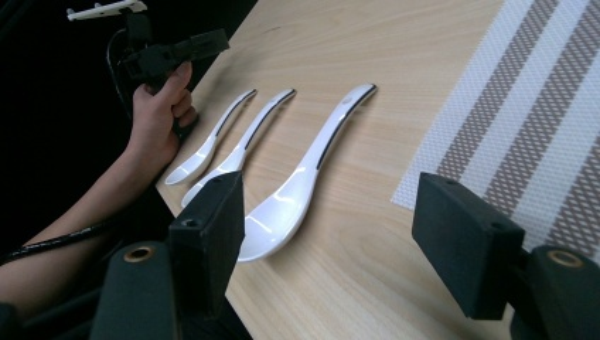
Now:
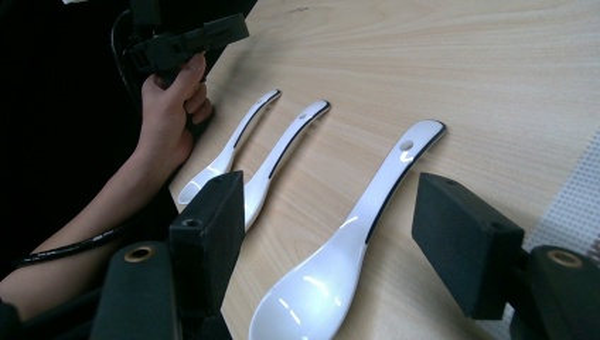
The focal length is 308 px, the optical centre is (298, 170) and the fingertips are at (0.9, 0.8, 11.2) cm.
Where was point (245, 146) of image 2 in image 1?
[226, 136]
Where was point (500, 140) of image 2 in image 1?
[422, 91]
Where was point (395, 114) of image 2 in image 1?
[342, 87]
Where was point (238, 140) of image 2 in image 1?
[219, 130]
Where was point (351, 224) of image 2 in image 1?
[306, 165]
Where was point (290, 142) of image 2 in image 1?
[261, 122]
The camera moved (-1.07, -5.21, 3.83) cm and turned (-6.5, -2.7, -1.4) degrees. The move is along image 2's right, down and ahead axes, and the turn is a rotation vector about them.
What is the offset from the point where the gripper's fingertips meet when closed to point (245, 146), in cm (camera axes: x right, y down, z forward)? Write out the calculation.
Same point in image 1: (226, 136)
Lens distortion: small
With the camera's turn undone = (226, 136) rotated by (6.5, 2.7, 1.4) degrees = (241, 99)
Disparity in y = 99 - 146 = -47 px
Pixels from centre = 99 - 170 = -71 px
Depth = (focal length * move down - pixels from centre * move ahead) / disparity = (308 * (-5.21) - (-71) * 3.83) / (-47) = (-1604.68 - (-271.93)) / (-47) = -1332.75 / (-47) = 28.4 cm
Right of the camera = (x - centre x) * depth / focal length = (245 - 298) * 28.4 / 308 = -4.9 cm
Down from the camera = (y - centre y) * depth / focal length = (146 - 170) * 28.4 / 308 = -2.2 cm
Offset = (right, down, depth) - fingertips = (-4.9, -2.2, 28.4) - (0.9, 0.8, 11.2) = (-5.8, -3.0, 17.2) cm
Would the fingertips close on that exact spot? no
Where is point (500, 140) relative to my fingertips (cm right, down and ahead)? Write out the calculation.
Same point in image 1: (422, 91)
Lens distortion: small
With the camera's turn undone = (422, 91) rotated by (6.5, 2.7, 1.4) degrees = (447, 54)
Disparity in y = 54 - 140 = -86 px
Pixels from centre = 54 - 170 = -116 px
Depth = (focal length * move down - pixels from centre * move ahead) / disparity = (308 * (-5.21) - (-116) * 3.83) / (-86) = (-1604.68 - (-444.28)) / (-86) = -1160.4 / (-86) = 13.5 cm
Right of the camera = (x - centre x) * depth / focal length = (500 - 298) * 13.5 / 308 = 8.9 cm
Down from the camera = (y - centre y) * depth / focal length = (140 - 170) * 13.5 / 308 = -1.3 cm
Offset = (right, down, depth) - fingertips = (8.9, -1.3, 13.5) - (0.9, 0.8, 11.2) = (8.0, -2.1, 2.3) cm
Would the fingertips close on that exact spot? no
